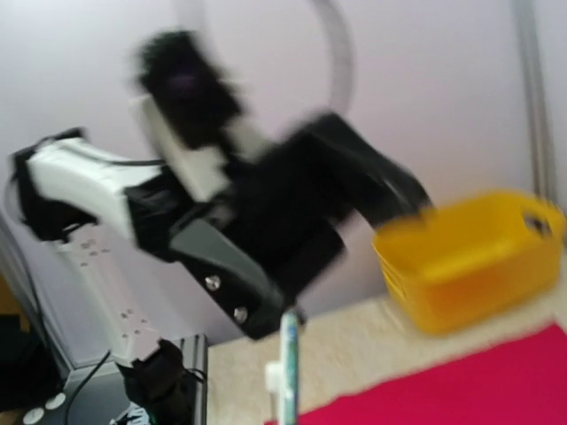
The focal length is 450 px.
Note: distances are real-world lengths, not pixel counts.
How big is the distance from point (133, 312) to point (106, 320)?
3.6 centimetres

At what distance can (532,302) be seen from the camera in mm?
685

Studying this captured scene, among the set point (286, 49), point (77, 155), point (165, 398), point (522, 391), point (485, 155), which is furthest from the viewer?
point (485, 155)

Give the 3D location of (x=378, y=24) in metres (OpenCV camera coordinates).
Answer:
(0.163, -0.309, 0.700)

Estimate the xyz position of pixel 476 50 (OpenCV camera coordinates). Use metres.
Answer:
(0.348, -0.286, 0.735)

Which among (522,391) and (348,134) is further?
(522,391)

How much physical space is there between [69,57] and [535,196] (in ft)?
2.967

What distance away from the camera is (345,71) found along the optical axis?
0.722 m

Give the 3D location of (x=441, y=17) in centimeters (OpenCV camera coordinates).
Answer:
(27.6, -33.2, 70.7)

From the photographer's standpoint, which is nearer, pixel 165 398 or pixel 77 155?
pixel 77 155

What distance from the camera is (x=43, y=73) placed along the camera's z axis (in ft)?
2.184

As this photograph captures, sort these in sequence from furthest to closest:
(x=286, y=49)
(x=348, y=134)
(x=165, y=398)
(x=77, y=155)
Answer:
1. (x=286, y=49)
2. (x=165, y=398)
3. (x=77, y=155)
4. (x=348, y=134)

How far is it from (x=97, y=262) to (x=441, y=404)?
1.584 feet

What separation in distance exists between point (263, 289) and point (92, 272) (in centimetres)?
43.1

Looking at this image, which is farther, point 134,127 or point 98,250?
point 134,127

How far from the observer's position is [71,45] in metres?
0.657

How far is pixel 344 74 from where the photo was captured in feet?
2.367

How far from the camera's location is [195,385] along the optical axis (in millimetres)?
722

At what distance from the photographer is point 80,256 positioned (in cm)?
51.7

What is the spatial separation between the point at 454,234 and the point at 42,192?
0.709 m

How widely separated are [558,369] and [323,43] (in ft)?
1.971

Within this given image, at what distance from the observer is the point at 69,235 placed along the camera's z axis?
508 millimetres

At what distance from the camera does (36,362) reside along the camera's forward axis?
75.4 cm
